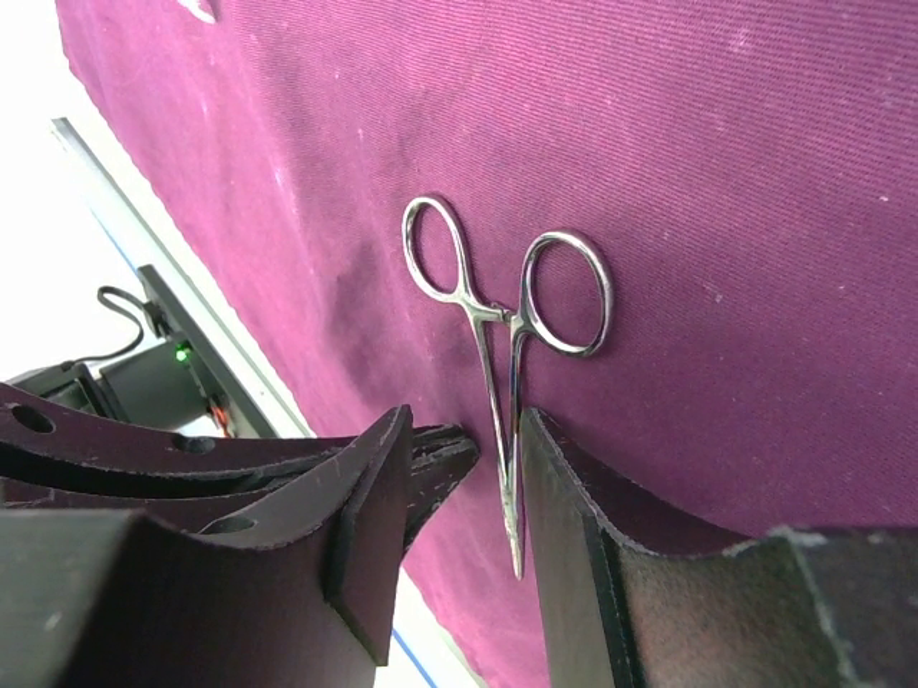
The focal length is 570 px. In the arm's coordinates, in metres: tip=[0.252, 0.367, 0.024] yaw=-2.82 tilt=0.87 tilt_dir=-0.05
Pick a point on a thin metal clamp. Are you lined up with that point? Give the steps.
Thin metal clamp: at (495, 308)
Spot straight below the gripper: (494, 403)
Offset right in the image ≈ 0.000 m
Offset up in the image ≈ 0.029 m
Image right, in the arm's axes = (cos(yaw), sin(yaw)) = (cos(-2.82), sin(-2.82)) = (-0.949, -0.316)
Image up, in the arm's axes = (-sin(yaw), cos(yaw)) = (0.316, -0.949)
Move = offset right × image right + offset up × image up = 0.000 × (-0.949, -0.316) + 0.029 × (0.316, -0.949) = (0.009, -0.028) m
Target = tip + move = (0.252, 0.367) + (0.009, -0.028) = (0.261, 0.339) m
Length of the move = √(0.009² + (-0.028)²) = 0.029 m
Lined up (within 0.02 m)? 0.029 ≥ 0.02, so no
